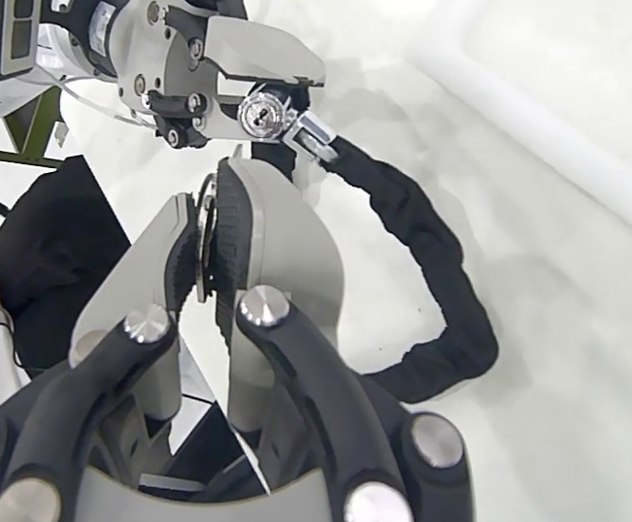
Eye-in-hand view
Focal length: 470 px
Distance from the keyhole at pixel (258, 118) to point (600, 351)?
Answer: 0.180 m
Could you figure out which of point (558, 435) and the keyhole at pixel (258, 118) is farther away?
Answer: Point (558, 435) is farther.
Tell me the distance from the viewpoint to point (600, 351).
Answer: Its depth is about 0.226 m.
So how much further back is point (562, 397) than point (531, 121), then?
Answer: 0.041 m, approximately.
